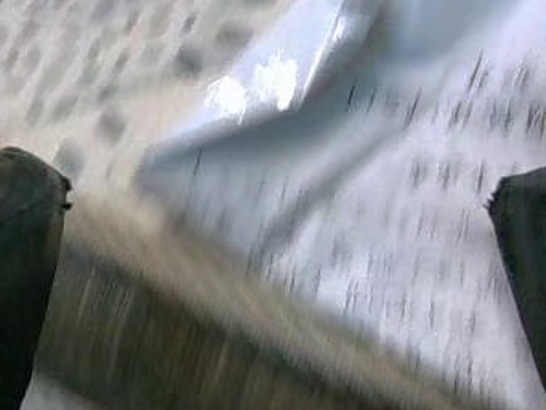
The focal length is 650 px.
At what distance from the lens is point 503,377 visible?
110 mm

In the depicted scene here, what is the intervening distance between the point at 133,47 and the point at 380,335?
84 mm

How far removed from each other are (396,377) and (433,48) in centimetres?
6.0

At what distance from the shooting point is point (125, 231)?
127 millimetres

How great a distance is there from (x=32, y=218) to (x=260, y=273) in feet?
0.17

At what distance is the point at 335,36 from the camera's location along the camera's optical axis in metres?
0.12

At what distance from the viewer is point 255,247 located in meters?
0.12

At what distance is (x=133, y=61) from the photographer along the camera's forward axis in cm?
14.6

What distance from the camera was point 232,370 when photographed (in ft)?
0.41

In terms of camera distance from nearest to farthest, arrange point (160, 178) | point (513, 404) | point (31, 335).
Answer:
1. point (31, 335)
2. point (513, 404)
3. point (160, 178)

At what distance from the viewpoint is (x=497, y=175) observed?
0.11 m

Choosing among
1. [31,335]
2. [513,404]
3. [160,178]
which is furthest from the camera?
[160,178]

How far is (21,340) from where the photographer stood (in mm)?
82

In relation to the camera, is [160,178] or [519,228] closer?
[519,228]

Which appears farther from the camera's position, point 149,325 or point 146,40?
point 146,40

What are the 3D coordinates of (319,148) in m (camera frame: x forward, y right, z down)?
(0.124, 0.009, -0.011)

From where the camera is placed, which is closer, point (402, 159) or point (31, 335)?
point (31, 335)

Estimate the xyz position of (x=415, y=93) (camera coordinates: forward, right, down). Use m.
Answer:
(0.122, 0.026, -0.021)

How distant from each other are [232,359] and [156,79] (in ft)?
0.21

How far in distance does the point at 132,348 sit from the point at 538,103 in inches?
3.49

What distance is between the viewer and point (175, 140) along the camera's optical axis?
132 mm

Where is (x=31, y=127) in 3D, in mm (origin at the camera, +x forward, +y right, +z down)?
(138, -53, -17)
